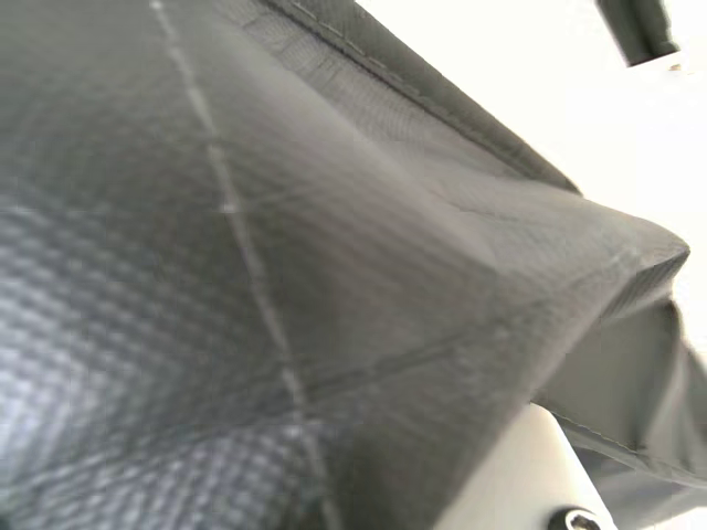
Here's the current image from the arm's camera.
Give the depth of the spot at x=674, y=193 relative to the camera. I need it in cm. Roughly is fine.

33cm or so.

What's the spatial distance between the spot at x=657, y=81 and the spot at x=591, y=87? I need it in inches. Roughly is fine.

Best guess: 2in.

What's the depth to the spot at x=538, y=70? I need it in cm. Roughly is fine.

Somewhere near 40cm.

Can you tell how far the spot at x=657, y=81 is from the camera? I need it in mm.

Around 357mm.

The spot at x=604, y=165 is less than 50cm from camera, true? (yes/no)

Yes.

